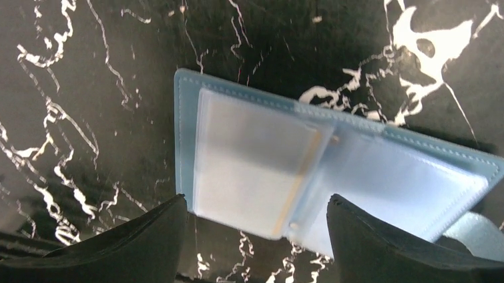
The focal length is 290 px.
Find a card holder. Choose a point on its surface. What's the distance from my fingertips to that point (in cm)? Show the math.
Where the fingertips would meet: at (256, 200), depth ≈ 14.9 cm
Card holder: at (274, 153), depth ≈ 15.2 cm
Ahead = object depth - fingertip depth = 15.2 - 14.9 = 0.3 cm
Right of the fingertips ≈ 0.9 cm
Down from the fingertips ≈ -2.4 cm
Total distance = √(ahead² + right² + down²) = √(0.3² + 0.9² + (-2.4)²) = 2.6 cm
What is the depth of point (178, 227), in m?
0.13
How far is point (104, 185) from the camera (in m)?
0.21
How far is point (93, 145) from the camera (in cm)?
18.2
